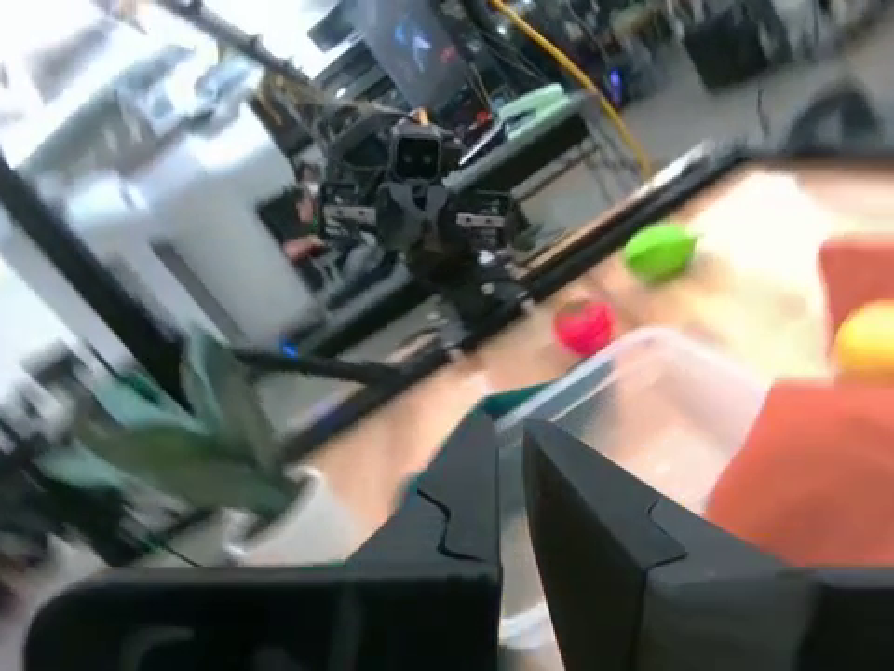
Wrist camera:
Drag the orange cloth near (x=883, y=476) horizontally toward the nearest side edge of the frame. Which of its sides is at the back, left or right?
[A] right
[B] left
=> [B]
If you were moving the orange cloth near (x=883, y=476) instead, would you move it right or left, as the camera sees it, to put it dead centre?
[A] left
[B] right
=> [A]
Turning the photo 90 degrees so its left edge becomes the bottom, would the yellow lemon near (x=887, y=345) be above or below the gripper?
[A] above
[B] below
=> [A]
